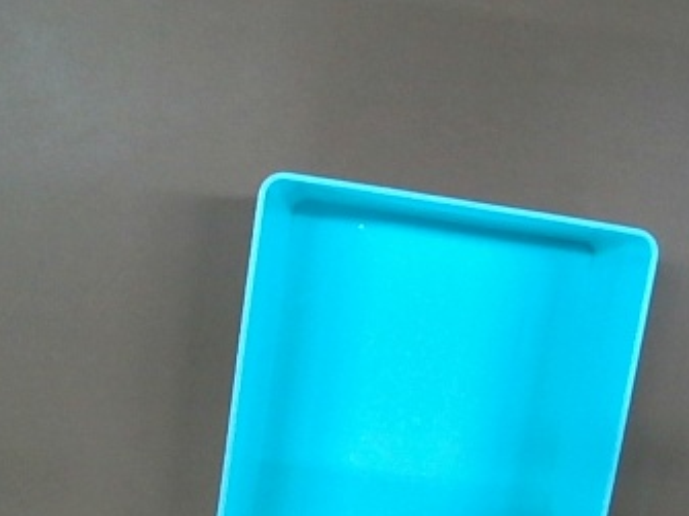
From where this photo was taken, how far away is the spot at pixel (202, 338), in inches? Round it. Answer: 23 inches
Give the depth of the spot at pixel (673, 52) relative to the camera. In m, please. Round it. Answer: 0.56 metres
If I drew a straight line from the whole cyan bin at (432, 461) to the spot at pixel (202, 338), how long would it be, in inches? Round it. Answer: 7 inches
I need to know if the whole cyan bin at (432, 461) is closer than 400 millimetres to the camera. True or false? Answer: false
